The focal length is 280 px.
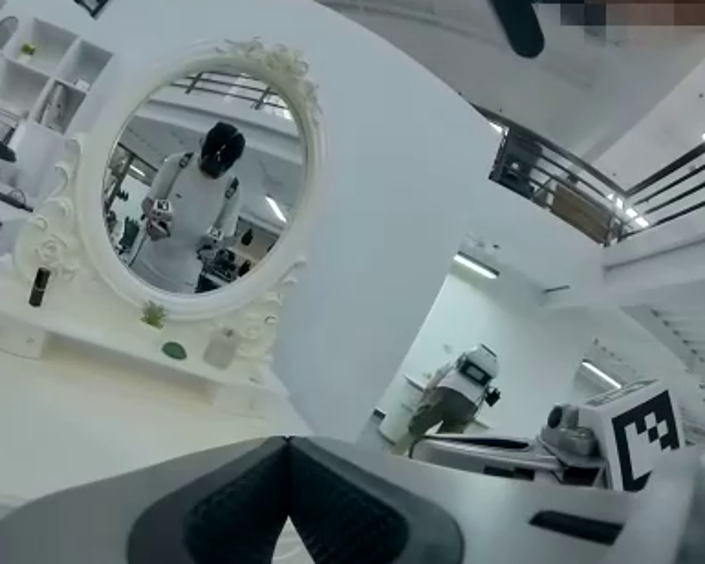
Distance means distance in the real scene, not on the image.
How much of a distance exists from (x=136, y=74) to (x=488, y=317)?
13.440 ft

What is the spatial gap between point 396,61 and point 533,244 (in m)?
2.67

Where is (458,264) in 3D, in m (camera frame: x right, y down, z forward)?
(1.453, -0.242, 3.790)

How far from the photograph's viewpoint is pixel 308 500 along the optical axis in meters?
0.08

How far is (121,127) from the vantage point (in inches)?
15.86

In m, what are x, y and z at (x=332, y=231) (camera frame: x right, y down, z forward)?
(-0.068, -0.179, 0.972)

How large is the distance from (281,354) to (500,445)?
0.81 m

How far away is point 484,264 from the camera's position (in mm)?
3303

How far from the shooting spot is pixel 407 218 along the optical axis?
3.405ft

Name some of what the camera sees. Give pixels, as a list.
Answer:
- oval mirror [191, 200]

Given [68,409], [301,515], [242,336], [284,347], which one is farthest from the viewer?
[284,347]

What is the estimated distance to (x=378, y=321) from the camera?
100.6cm

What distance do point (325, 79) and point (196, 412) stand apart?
1356 millimetres

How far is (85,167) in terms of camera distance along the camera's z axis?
1.193 ft

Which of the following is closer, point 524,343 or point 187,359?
point 187,359

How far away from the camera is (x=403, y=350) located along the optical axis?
3.403ft

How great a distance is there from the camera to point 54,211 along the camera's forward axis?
0.34m

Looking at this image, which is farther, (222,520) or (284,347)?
(284,347)
